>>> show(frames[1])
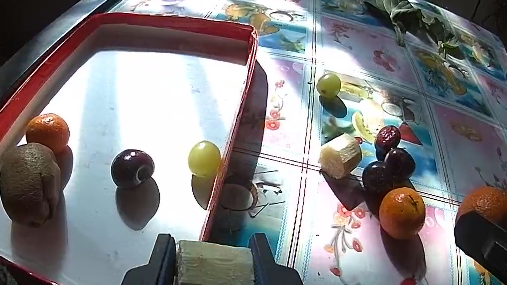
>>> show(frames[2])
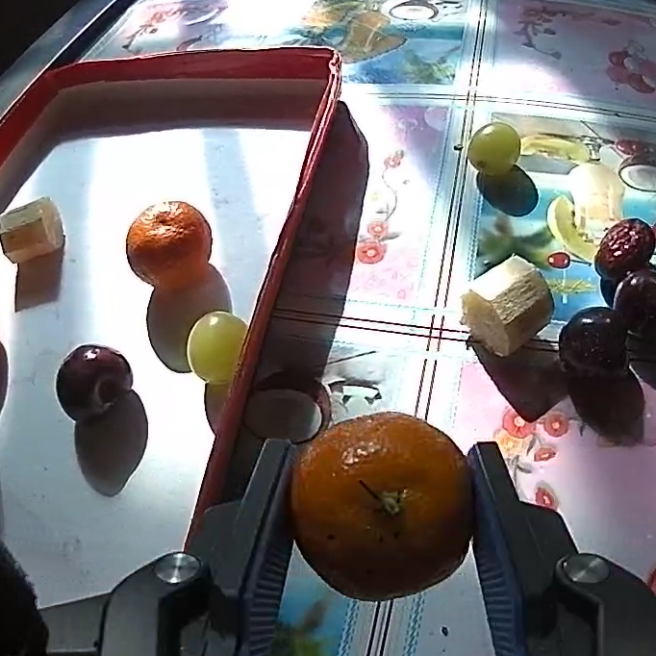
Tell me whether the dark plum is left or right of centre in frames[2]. left
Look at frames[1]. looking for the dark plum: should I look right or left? left
